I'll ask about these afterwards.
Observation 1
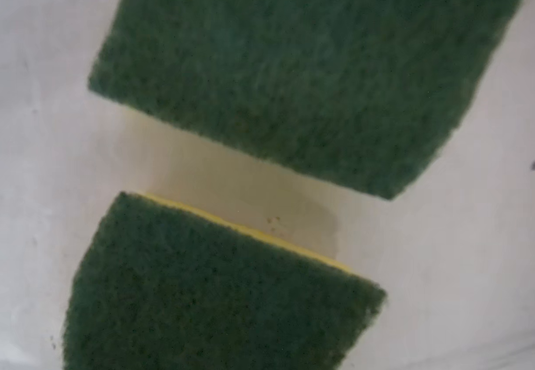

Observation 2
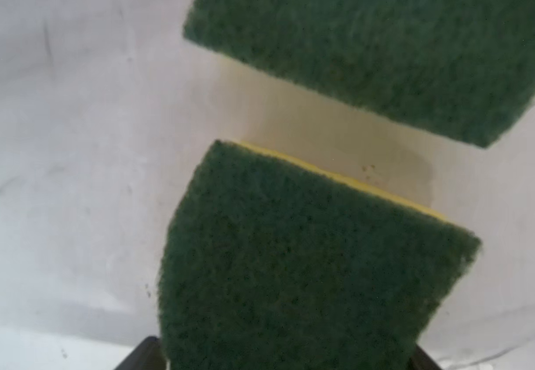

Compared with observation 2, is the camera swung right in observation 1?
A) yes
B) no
A
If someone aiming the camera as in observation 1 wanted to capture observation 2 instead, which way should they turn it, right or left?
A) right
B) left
B
